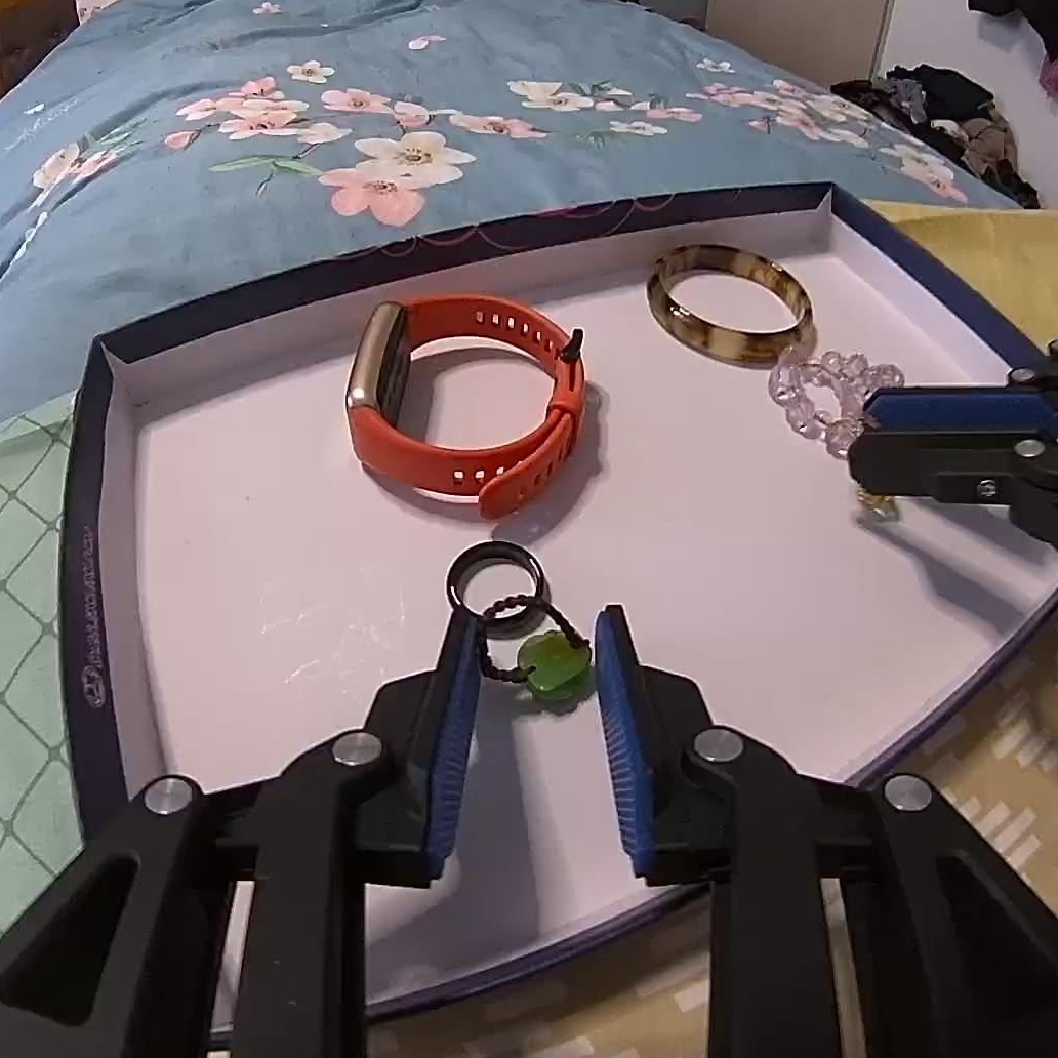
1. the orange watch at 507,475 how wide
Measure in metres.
0.062 m
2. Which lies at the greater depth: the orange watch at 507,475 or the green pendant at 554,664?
the orange watch
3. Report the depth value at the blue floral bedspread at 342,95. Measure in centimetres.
58.4 cm
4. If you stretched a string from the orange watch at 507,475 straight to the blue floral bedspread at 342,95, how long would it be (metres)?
0.632 m
